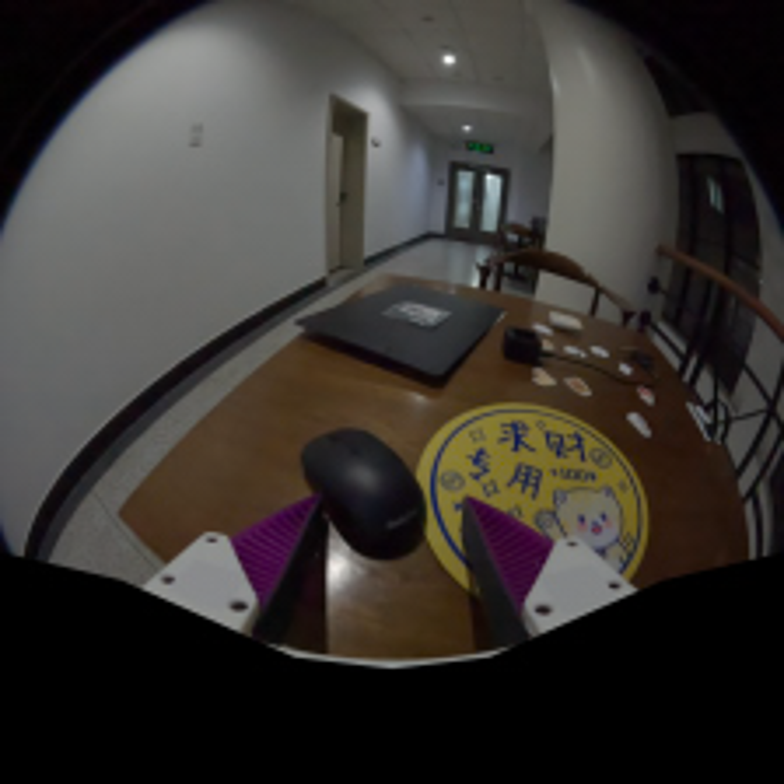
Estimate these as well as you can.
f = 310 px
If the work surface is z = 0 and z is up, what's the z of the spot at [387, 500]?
4.2 centimeters.
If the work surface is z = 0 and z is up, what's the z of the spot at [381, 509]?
4.0 centimeters.
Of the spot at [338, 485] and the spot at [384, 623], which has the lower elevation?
The spot at [384, 623].
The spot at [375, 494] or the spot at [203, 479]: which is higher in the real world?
The spot at [375, 494].
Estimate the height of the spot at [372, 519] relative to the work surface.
3.8 centimeters.
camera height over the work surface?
19.2 centimeters.
